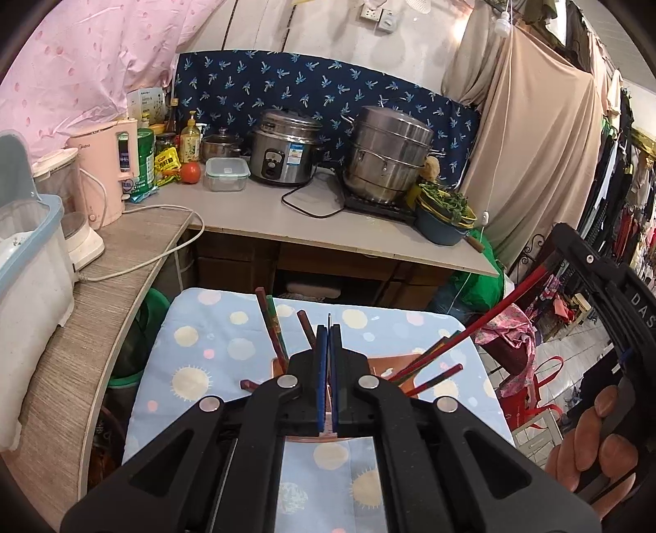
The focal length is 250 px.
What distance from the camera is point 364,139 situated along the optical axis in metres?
0.749

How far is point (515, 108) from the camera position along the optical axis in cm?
76.0

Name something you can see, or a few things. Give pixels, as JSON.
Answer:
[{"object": "holder", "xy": [400, 363]}]

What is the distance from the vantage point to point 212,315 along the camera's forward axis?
43.3cm

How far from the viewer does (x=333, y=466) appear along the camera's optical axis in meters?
0.272

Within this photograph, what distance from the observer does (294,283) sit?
45.68 inches

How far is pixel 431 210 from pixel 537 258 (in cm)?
93.4

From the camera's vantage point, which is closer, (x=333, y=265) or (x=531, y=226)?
(x=333, y=265)

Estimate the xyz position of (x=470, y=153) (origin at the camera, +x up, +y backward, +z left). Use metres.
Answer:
(0.542, -0.993, -0.686)

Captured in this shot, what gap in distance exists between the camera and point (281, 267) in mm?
818

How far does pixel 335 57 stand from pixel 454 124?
24.83 inches

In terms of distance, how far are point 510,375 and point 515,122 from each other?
4.137 ft

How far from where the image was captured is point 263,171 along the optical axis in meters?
0.806

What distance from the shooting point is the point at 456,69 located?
845 mm

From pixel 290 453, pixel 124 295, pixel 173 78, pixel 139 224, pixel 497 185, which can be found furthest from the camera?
pixel 497 185

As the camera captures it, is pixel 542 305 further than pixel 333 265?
Yes

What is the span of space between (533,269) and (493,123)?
84.8 centimetres

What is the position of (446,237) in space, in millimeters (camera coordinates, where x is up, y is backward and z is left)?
(101, -813, -412)
